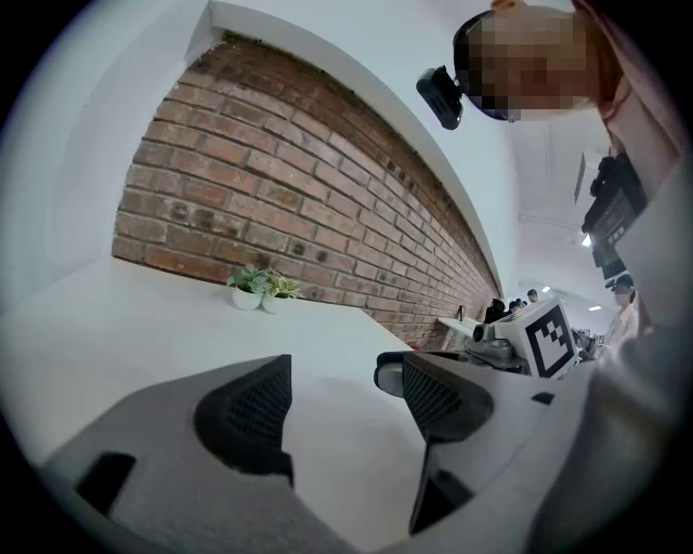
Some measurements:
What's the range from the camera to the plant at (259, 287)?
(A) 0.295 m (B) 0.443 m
A
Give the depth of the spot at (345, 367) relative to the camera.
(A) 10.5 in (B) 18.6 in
A
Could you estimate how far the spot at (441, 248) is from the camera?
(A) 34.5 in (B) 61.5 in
A
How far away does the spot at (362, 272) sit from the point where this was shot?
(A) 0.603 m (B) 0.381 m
A
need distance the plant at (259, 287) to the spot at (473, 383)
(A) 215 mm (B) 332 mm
B
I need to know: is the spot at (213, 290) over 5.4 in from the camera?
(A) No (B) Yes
B
